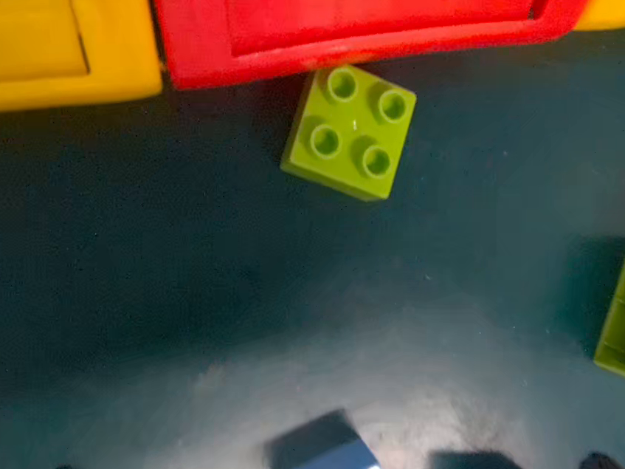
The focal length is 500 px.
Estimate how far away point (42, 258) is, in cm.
14.4
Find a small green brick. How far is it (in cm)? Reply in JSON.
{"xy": [347, 131], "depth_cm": 14.7}
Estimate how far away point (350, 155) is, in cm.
14.7
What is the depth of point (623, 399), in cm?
19.1
